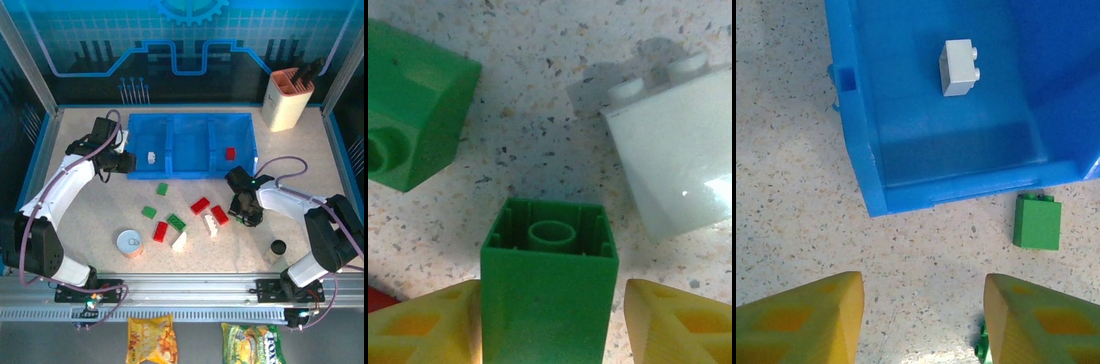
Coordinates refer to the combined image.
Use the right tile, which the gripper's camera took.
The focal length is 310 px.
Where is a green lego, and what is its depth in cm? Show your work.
Location: (1036, 222)
Endpoints: (1014, 220), (1060, 223)
Apparent size = √((1060 - 1014)² + (223 - 220)²) = 46 px
Physical size ≈ 3.5 cm
Depth = focal length × physical size / apparent size = 310 × 3.5 / 46 = 23.6 cm
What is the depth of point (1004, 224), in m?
0.254
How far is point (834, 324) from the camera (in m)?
0.066
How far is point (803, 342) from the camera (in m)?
0.056
